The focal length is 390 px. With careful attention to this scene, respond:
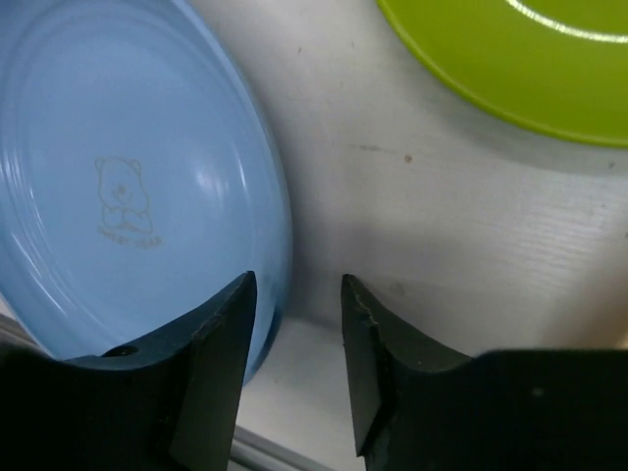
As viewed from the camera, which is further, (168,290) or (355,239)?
(168,290)

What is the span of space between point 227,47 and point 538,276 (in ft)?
0.433

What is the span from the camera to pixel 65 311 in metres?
0.213

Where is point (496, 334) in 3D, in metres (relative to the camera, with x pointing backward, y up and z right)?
(-0.132, -0.032, 0.063)

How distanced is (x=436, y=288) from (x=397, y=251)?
0.062 ft

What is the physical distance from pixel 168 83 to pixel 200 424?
0.130 metres

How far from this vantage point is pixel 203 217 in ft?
0.547

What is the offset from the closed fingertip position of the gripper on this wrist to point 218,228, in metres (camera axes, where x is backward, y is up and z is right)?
(-0.016, 0.022, -0.035)

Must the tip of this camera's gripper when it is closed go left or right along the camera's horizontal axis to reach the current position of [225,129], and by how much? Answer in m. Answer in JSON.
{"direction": "left", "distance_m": 0.028}

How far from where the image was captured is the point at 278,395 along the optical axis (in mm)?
186

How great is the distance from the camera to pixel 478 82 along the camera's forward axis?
0.097 m

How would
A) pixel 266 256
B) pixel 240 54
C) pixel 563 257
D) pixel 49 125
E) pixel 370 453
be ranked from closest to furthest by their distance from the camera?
1. pixel 370 453
2. pixel 563 257
3. pixel 240 54
4. pixel 266 256
5. pixel 49 125

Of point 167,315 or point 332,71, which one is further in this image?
point 167,315

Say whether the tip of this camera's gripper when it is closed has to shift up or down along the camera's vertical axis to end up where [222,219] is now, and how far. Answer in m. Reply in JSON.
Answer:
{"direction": "up", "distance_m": 0.026}

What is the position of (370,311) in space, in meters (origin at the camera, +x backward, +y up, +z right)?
(-0.103, -0.019, 0.015)

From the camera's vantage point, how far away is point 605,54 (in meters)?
0.091

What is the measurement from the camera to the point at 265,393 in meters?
0.190

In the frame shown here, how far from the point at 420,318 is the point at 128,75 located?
15.3 cm

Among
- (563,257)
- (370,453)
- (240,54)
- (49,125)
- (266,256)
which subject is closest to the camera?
(370,453)

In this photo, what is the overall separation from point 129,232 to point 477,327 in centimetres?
16.2

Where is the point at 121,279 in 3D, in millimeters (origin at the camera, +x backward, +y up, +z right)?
(-199, -20, -100)

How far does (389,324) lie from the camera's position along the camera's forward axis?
9.4 centimetres

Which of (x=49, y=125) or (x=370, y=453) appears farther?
(x=49, y=125)

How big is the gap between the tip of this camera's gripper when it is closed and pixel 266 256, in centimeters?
1.9

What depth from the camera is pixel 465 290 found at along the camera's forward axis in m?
0.132

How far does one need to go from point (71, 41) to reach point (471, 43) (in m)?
0.163

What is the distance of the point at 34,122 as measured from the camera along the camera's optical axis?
0.189 m
